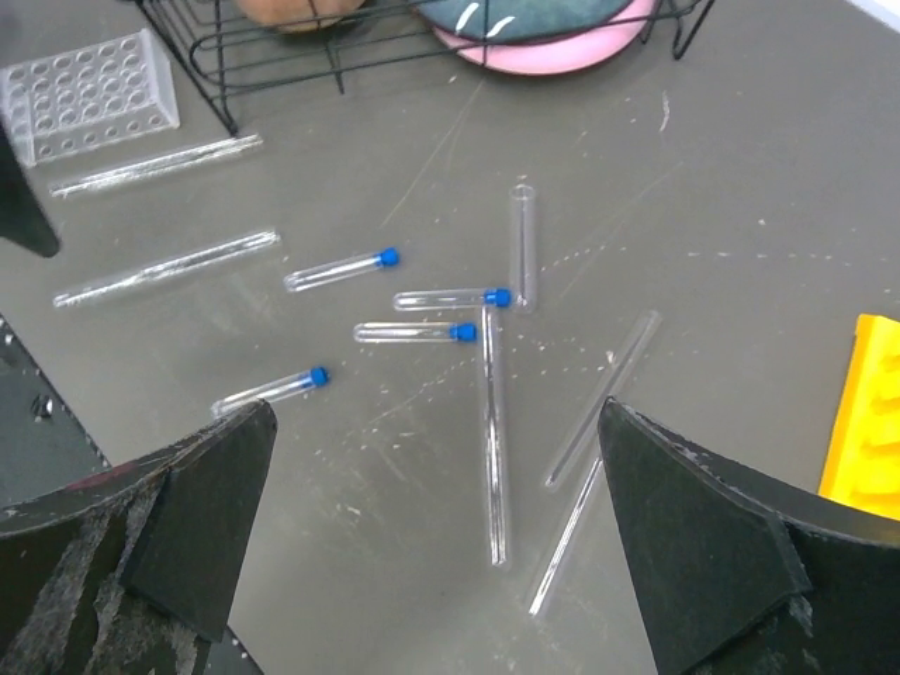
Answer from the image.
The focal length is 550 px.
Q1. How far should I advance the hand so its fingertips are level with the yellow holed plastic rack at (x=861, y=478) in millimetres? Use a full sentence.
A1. For the fingertips to be even with the yellow holed plastic rack, the arm must advance 77 millimeters.

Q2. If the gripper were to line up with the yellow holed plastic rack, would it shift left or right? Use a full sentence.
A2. In this image, the yellow holed plastic rack sits on the gripper's right.

